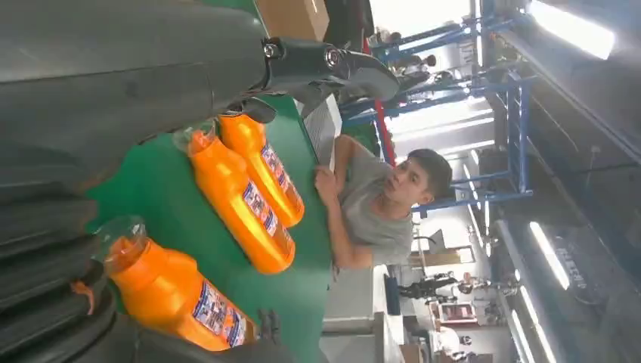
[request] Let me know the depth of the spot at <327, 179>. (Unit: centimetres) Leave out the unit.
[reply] 96.3
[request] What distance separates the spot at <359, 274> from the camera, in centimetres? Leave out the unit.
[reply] 164.8
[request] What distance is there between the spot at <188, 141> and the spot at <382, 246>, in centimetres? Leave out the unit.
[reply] 74.4
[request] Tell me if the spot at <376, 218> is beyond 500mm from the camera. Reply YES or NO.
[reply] YES
